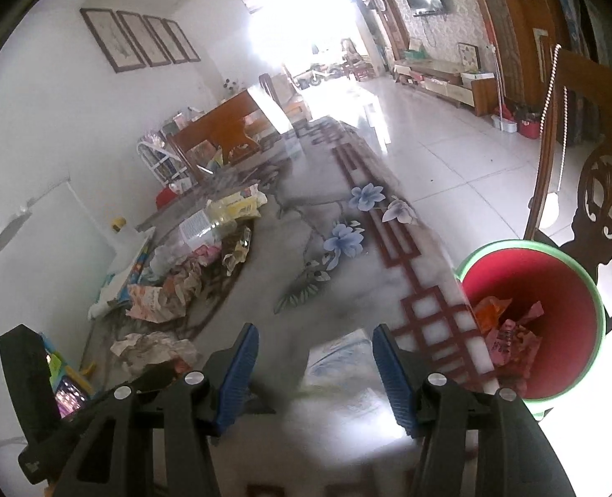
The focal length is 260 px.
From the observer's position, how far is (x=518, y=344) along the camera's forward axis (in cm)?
29.0

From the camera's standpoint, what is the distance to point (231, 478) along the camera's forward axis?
0.555 feet

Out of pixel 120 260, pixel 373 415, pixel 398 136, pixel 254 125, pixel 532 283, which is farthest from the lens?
pixel 398 136

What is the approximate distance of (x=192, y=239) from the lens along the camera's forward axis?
1.250 ft

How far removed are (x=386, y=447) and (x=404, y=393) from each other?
138 mm

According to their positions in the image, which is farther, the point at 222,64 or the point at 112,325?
the point at 222,64

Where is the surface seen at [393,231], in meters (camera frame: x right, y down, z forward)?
(0.106, -0.021, 0.298)

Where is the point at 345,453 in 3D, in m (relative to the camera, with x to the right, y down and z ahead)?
(0.031, 0.168, 0.158)

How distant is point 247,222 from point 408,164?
5.164 feet

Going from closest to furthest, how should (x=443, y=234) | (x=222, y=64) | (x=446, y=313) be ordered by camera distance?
(x=446, y=313), (x=443, y=234), (x=222, y=64)

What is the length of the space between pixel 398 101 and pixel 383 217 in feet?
10.062

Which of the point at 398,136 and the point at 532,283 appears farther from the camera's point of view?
the point at 398,136

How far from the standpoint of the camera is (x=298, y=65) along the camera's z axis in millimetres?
3996

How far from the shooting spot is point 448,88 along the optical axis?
195.8 cm

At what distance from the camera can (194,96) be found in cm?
197.2

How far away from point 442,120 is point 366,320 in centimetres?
245.3

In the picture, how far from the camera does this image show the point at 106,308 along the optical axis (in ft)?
1.575

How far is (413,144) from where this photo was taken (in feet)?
5.964

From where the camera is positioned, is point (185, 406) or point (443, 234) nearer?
point (185, 406)

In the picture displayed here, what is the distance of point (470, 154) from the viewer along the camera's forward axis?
4.787ft

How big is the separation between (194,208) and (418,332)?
0.646 meters

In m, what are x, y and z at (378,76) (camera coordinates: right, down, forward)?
(1.326, -3.297, 3.904)

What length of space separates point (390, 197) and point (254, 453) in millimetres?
356
